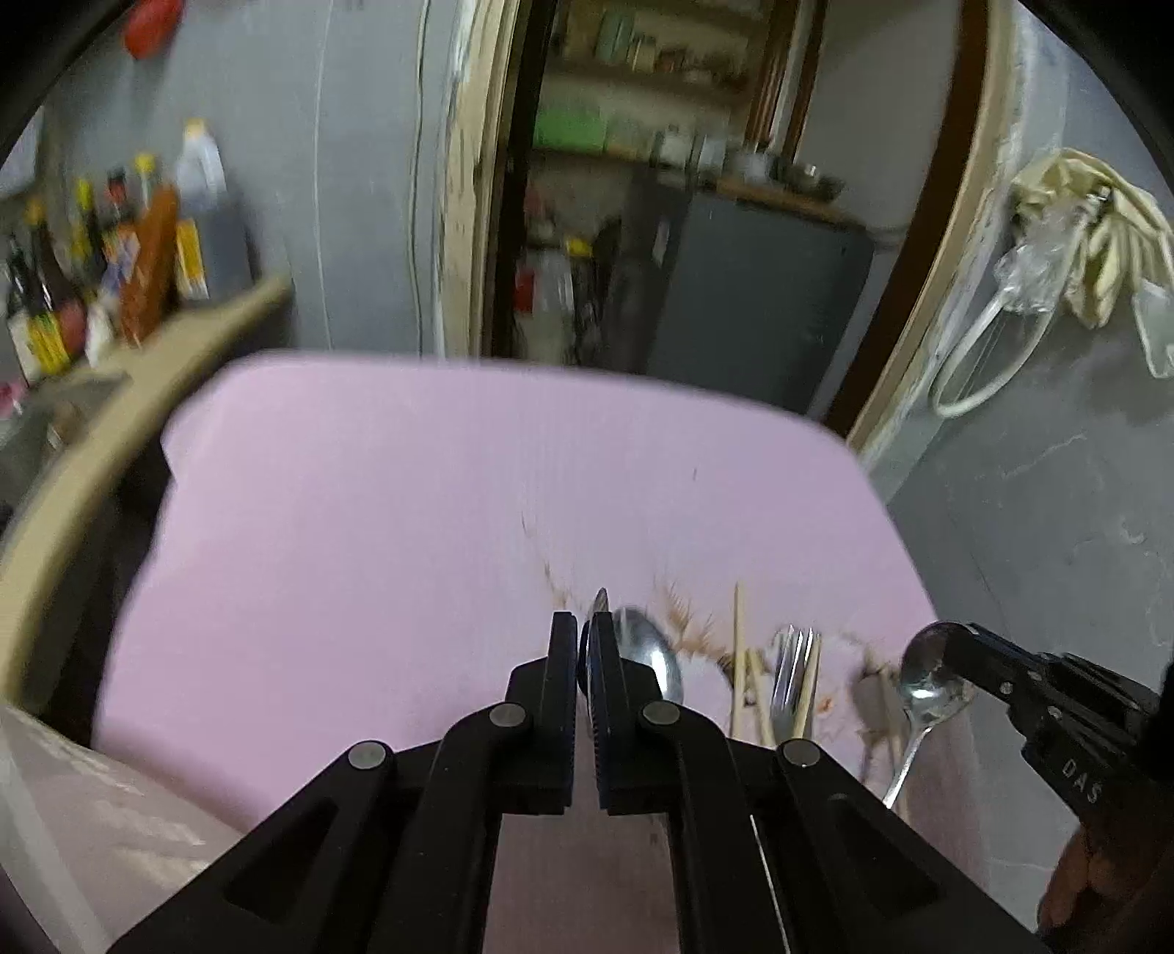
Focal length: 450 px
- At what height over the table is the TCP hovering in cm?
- 6.7 centimeters
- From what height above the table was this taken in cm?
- 18.6 centimeters
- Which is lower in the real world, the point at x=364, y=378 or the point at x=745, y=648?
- the point at x=745, y=648
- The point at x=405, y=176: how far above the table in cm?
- 11.9 centimeters
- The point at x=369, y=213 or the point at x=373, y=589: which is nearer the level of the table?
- the point at x=373, y=589
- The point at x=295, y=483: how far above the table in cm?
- 1.5 centimeters
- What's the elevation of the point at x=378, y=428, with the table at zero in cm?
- 2.1 centimeters
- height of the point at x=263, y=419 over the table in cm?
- 3.0 centimeters
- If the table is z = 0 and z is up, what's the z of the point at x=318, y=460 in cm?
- 1.8 centimeters
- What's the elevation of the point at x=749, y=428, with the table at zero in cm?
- 1.6 centimeters
